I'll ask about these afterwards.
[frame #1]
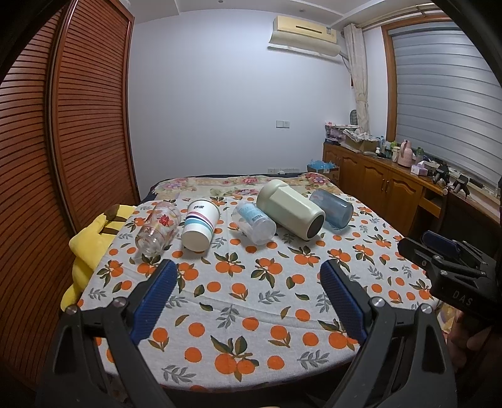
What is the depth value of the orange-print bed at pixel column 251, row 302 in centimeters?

24.4

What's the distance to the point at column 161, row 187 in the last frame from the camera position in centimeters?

132.8

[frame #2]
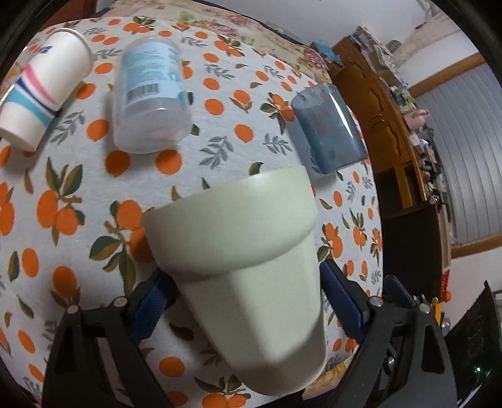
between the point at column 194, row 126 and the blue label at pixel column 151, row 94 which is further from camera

point at column 194, row 126

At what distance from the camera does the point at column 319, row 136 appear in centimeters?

19.2

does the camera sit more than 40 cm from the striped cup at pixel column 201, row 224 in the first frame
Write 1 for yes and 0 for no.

0

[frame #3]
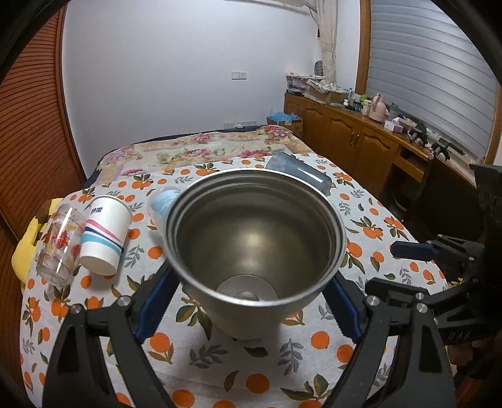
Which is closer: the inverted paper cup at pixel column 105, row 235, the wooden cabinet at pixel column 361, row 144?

inverted paper cup

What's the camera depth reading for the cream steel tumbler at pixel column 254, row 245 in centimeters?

14.4

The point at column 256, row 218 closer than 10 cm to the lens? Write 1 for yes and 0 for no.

0

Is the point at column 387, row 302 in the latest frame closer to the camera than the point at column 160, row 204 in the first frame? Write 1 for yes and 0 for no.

1

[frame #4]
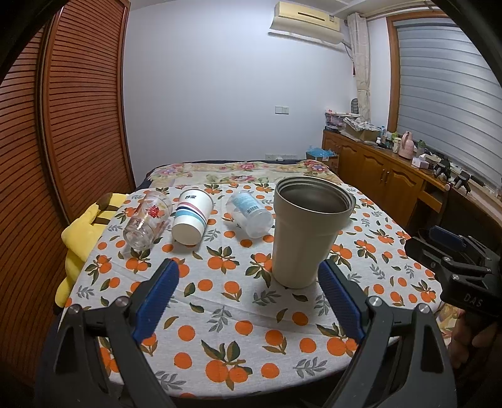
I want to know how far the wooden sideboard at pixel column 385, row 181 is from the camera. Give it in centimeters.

132.6

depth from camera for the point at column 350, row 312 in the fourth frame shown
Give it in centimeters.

6.9

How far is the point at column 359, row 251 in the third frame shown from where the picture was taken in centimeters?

24.2

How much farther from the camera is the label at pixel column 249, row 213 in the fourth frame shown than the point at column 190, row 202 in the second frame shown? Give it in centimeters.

25.4

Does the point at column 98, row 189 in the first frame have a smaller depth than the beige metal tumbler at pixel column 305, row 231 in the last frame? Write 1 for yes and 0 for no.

0

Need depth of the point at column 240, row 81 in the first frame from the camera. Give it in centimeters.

186.2

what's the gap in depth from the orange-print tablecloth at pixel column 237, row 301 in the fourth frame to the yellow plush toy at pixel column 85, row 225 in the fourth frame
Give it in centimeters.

18.9

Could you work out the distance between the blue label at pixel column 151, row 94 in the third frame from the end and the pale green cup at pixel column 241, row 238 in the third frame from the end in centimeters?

9.3

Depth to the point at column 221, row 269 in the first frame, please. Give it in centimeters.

30.1

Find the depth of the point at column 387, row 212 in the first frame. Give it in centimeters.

134.9

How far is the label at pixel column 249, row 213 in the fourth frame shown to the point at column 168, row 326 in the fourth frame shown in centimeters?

21.3

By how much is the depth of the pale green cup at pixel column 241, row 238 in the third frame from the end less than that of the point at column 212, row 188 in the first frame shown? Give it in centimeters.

127.7

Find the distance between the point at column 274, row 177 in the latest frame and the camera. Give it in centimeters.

131.7

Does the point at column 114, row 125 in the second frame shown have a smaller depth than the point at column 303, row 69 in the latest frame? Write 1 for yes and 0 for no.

1

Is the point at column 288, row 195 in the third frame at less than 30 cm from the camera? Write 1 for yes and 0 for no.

1

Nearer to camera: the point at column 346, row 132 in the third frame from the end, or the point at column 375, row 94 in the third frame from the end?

point at column 346, row 132 in the third frame from the end

